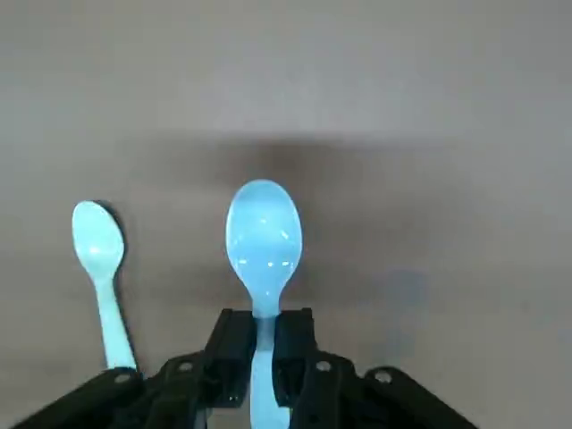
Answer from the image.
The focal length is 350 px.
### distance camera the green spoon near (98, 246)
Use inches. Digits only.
9.2

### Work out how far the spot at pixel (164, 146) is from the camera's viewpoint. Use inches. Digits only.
8.9

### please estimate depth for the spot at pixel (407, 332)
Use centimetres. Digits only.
25.0

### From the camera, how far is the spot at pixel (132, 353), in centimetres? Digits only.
25.8

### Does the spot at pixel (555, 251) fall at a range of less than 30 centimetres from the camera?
Yes

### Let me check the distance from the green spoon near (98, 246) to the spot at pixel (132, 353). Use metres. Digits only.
0.087

